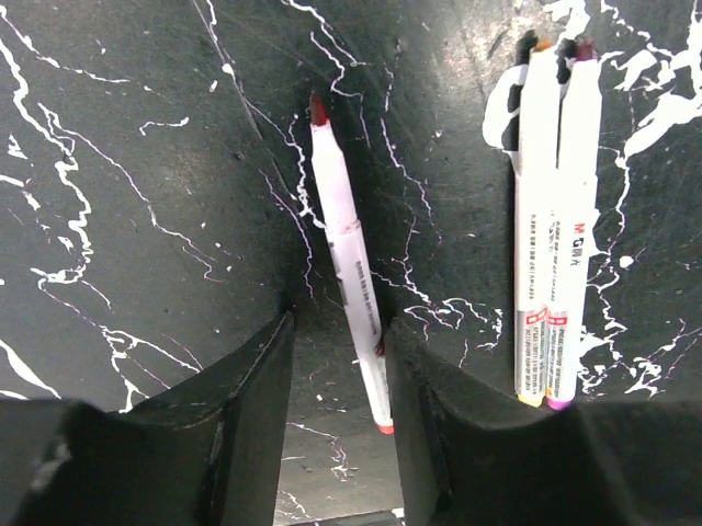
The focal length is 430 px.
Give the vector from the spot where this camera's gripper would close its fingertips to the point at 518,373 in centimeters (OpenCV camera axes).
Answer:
(6.5, 2.0, 0.7)

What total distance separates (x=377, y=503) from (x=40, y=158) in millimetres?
227

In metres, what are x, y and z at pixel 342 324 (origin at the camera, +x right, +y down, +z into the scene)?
(0.000, 0.020, 0.150)

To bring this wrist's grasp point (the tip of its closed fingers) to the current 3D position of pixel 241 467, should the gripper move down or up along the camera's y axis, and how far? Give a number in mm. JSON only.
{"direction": "down", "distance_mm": 17}

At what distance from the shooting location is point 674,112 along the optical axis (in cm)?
10.4

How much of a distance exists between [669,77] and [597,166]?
0.079ft

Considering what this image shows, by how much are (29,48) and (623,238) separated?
0.532 feet

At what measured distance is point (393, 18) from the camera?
0.300 ft

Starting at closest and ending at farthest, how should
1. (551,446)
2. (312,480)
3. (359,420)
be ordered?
(551,446) < (359,420) < (312,480)

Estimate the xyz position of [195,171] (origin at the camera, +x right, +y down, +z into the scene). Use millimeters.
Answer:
(-39, -25, 114)

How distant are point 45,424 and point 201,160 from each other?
89mm

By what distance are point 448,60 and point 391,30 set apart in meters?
0.01

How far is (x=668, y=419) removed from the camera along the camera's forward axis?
0.107ft

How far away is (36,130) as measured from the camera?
0.11m

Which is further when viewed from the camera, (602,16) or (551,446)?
(602,16)

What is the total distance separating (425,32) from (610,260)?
90mm

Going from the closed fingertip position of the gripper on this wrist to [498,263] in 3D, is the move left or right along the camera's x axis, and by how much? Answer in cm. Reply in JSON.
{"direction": "right", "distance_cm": 5.0}

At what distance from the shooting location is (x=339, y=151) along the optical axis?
0.347 ft

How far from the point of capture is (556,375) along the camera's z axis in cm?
15.3

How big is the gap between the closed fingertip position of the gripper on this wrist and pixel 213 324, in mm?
43

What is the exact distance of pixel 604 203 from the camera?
12.0 centimetres

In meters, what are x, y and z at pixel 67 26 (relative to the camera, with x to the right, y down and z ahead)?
(-0.060, -0.052, 0.092)

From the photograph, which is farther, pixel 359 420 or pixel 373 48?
pixel 359 420

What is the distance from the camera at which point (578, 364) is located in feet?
0.54

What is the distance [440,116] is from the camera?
0.343 ft

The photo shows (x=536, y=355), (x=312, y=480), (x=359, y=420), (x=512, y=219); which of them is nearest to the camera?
(x=512, y=219)

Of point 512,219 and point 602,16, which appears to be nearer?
point 602,16
